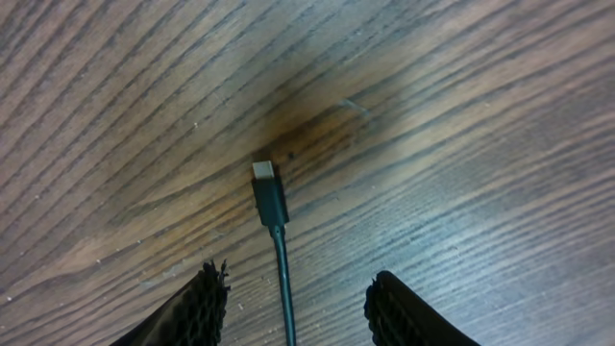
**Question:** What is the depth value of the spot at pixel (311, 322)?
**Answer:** 5.9 inches

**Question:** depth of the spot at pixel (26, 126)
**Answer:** 5.1 inches

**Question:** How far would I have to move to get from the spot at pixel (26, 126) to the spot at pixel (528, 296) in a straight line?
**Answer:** 9.1 inches

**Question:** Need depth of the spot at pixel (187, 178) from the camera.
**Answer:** 5.2 inches

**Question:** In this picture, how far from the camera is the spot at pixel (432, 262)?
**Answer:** 5.4 inches

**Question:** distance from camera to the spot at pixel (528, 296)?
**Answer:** 5.5 inches

